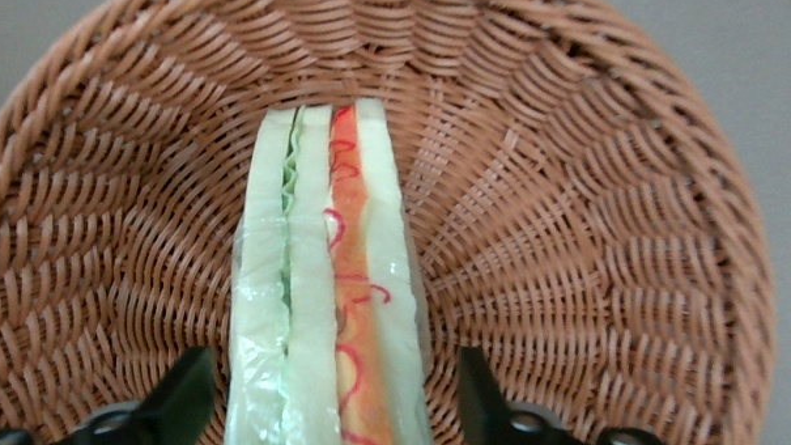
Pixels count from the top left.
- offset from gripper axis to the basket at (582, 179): right: 9.7 centimeters and up: 5.3 centimeters
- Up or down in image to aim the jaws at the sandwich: up
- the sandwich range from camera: 13.7 centimeters
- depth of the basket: 20.8 centimeters
